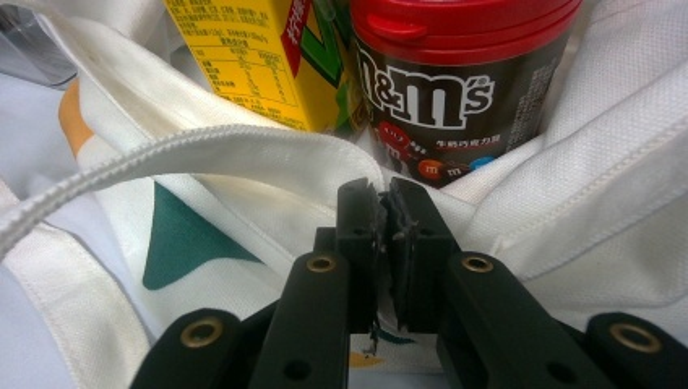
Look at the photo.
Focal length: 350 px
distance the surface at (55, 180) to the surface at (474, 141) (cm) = 20.6
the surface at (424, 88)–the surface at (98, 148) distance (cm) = 13.8
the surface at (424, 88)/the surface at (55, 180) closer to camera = surface at (424, 88)
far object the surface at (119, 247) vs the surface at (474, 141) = surface at (119, 247)
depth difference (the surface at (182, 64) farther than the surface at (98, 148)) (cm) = 6.6
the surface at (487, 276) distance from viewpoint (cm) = 6.7
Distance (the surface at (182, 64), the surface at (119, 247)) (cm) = 12.3
